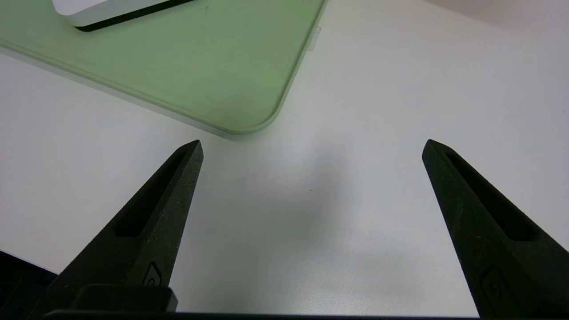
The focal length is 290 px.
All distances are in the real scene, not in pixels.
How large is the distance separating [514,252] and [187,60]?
26.7 centimetres

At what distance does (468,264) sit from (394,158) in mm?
170

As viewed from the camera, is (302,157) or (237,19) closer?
(302,157)

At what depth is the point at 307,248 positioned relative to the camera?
218mm

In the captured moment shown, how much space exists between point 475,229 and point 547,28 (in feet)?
1.158

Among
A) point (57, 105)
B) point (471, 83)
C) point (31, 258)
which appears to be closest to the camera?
point (31, 258)

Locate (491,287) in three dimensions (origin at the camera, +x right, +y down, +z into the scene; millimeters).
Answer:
(52, 32, 73)

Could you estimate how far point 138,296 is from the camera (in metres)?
0.055

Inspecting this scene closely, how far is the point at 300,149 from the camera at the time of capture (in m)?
0.243

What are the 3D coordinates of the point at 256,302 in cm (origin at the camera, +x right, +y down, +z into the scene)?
(-2.2, 10.0, 20.5)

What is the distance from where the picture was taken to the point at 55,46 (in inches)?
10.09

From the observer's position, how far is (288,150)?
0.794 ft

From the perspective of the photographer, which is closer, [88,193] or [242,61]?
[88,193]

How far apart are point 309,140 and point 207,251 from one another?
12.0 cm

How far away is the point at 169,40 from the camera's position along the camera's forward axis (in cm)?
26.6

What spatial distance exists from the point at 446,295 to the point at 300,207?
0.127 metres

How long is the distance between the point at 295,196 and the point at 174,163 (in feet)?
0.452

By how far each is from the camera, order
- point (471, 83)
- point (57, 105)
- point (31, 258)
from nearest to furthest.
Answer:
point (31, 258)
point (57, 105)
point (471, 83)

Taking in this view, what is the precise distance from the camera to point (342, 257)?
218 mm

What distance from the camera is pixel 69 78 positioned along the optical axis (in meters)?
0.249

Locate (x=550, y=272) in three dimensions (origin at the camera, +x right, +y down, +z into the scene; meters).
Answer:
(0.057, 0.024, 0.062)

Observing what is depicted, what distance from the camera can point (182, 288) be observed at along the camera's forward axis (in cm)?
20.4

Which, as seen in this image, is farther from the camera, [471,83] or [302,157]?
[471,83]
